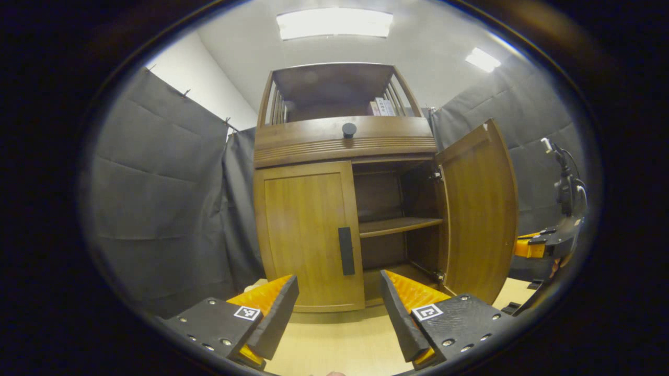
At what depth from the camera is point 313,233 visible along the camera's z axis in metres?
0.43

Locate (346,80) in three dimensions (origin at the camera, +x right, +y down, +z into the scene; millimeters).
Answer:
(67, -654, 702)

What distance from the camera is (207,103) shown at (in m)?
1.35

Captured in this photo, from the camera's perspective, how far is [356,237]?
1.380ft

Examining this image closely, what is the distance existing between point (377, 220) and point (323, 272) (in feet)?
1.22

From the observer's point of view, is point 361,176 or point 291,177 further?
point 361,176

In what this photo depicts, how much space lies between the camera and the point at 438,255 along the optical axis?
1.443 ft

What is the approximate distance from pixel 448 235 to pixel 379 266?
0.43 metres

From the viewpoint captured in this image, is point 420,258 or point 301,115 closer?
point 420,258

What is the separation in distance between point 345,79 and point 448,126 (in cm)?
62.3

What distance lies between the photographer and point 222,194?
3.872 feet

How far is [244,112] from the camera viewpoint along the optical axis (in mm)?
2276

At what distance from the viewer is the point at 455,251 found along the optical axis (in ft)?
1.17

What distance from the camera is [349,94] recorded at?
0.81 m

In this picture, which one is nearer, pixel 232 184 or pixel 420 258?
pixel 420 258

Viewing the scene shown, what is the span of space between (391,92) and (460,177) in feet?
2.10

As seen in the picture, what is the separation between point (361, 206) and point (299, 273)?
42.6cm

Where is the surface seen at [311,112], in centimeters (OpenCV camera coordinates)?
(-13.7, -53.6, 90.3)

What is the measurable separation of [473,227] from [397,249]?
48.3 cm

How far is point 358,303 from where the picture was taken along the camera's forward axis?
40.0cm

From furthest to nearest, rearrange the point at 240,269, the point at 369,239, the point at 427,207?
the point at 240,269, the point at 369,239, the point at 427,207

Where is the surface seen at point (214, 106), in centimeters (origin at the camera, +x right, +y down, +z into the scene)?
(-157.3, -124.7, 151.6)

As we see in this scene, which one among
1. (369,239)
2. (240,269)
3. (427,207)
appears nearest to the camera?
(427,207)
